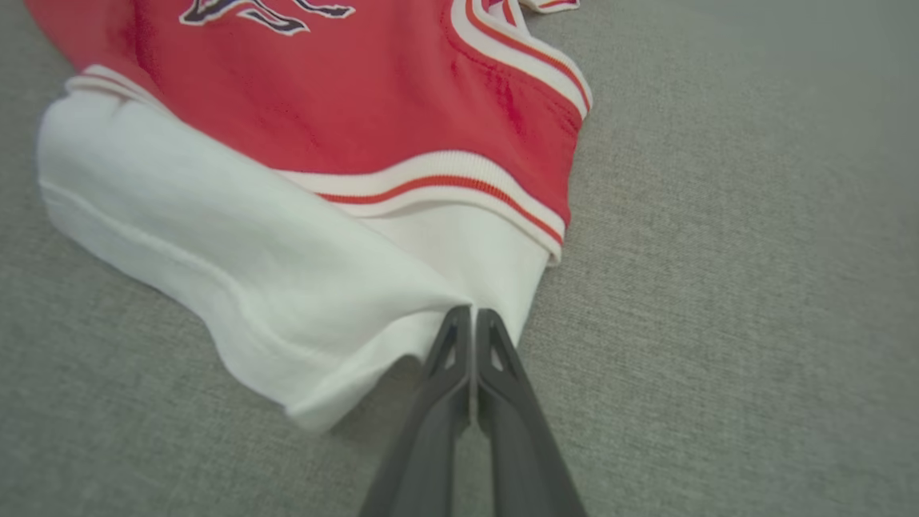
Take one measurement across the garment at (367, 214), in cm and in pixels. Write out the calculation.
Physical size ≈ 16.4 cm
Opposite edges: (49, 214), (568, 214)
Size in pixels = 568 - 49 = 519 px
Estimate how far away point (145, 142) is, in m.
0.108
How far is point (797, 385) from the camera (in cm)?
12.2
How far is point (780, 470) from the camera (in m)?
0.109
